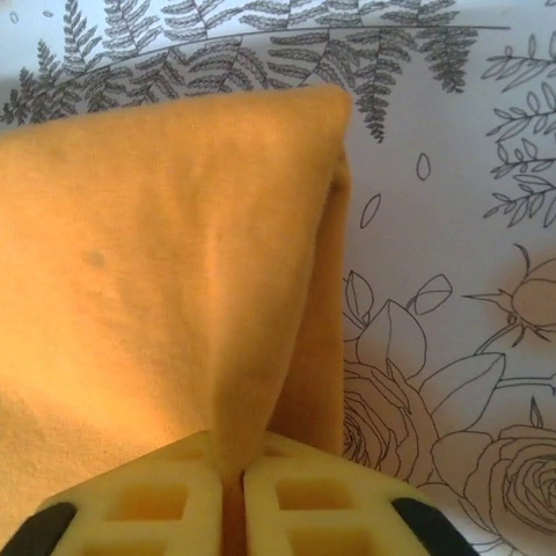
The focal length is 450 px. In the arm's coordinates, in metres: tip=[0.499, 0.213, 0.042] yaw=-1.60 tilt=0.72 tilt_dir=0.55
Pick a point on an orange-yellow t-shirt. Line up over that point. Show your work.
Orange-yellow t-shirt: at (108, 290)
Spot straight below the gripper: (271, 430)
Gap right in the image ≈ -0.033 m
Gap up in the image ≈ 0.036 m
Image right, in the arm's axes = (cos(yaw), sin(yaw)) = (cos(-1.60), sin(-1.60)) = (-0.029, -1.000)
Image up, in the arm's axes = (-sin(yaw), cos(yaw)) = (1.000, -0.029)
Move = gap right × image right + gap up × image up = -0.033 × (-0.029, -1.000) + 0.036 × (1.000, -0.029) = (0.037, 0.032) m
Target = tip + move = (0.499, 0.213) + (0.037, 0.032) = (0.536, 0.245) m
Distance to move = √(0.037² + 0.032²) = 0.049 m
Lined up before the move (within 0.02 m)? 0.049 ≥ 0.02, so no
